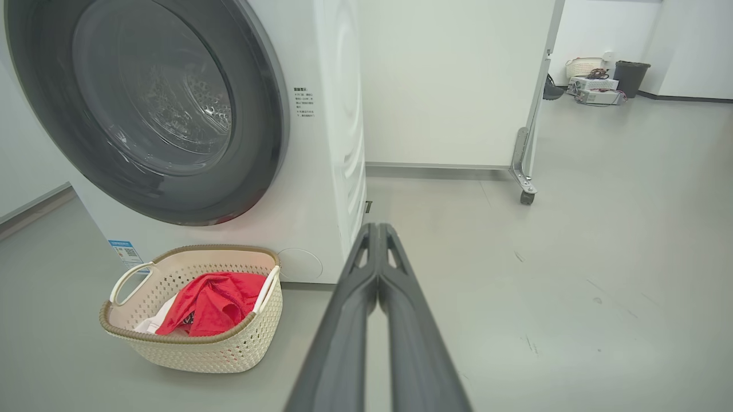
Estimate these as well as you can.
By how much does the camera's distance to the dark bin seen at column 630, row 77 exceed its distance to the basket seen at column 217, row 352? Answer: 78.1 in.
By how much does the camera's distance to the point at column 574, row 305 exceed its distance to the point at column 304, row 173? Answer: 4.1 in.
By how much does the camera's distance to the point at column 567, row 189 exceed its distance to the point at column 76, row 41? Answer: 24.8 in.
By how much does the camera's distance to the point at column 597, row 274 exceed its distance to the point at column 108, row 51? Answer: 9.2 in.
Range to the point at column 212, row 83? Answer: 18.8 in.
